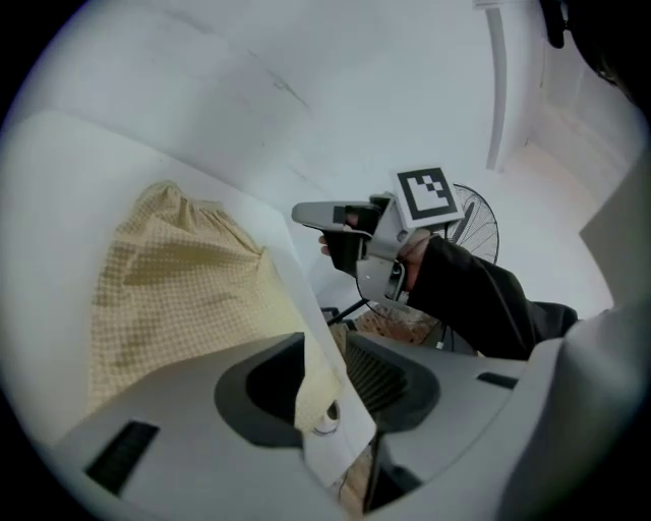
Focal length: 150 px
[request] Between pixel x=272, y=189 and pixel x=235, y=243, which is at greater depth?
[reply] Pixel x=272, y=189 is the more distant one.
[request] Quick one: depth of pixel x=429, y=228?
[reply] Maybe 13.7 centimeters.
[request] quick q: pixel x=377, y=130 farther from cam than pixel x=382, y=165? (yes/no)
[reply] No
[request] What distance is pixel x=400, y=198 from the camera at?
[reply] I'd estimate 13.2 centimeters.
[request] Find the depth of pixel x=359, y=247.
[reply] 18.1 centimeters, roughly.
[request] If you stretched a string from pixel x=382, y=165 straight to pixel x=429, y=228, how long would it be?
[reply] Around 54.1 centimeters, point to point.
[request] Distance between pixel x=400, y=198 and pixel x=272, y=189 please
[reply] 42.4 centimeters or so.
